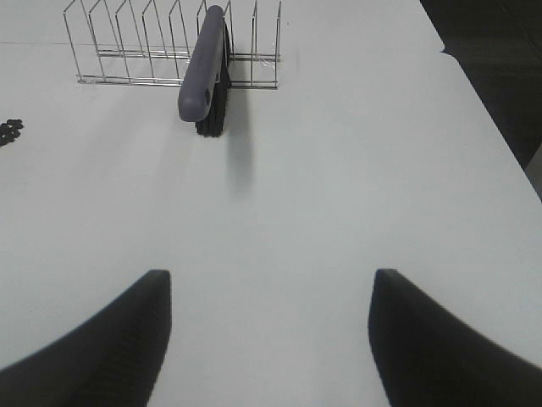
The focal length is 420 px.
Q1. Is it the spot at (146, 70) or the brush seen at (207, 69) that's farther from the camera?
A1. The spot at (146, 70)

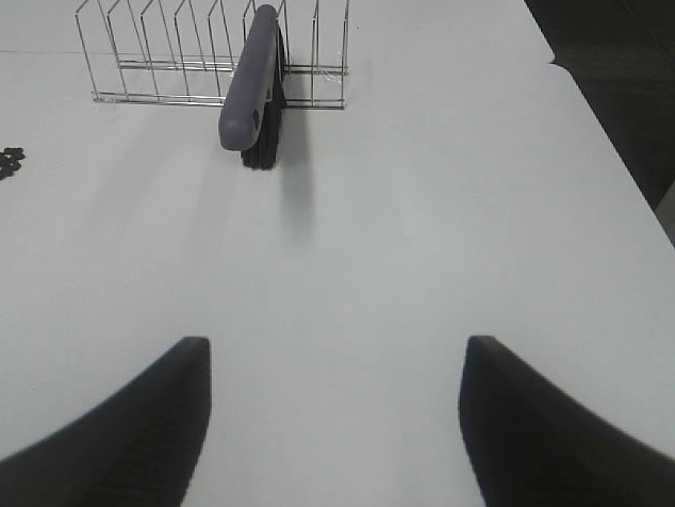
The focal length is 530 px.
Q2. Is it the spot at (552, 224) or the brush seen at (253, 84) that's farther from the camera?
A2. The spot at (552, 224)

